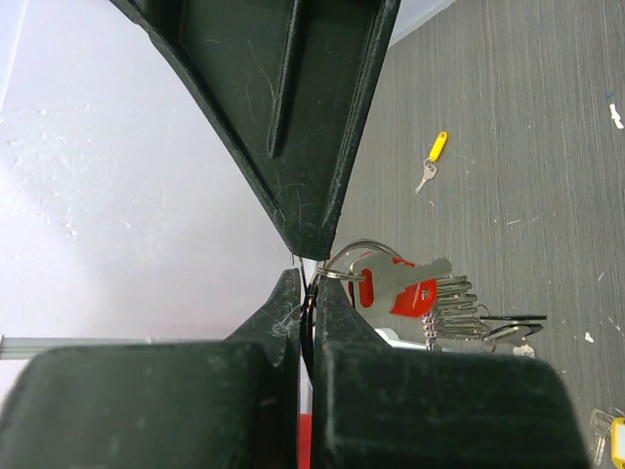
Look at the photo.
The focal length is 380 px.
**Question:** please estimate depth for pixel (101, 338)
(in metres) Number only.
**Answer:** 0.613

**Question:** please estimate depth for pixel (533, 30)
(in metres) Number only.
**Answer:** 0.490

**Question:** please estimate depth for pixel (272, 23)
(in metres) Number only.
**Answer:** 0.101

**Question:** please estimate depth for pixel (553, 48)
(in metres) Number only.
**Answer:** 0.465

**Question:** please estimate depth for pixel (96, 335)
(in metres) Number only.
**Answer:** 0.611

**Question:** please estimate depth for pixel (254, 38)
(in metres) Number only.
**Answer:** 0.102

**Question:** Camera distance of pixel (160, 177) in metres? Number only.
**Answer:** 0.692

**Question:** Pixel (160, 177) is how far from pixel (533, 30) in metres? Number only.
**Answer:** 0.618

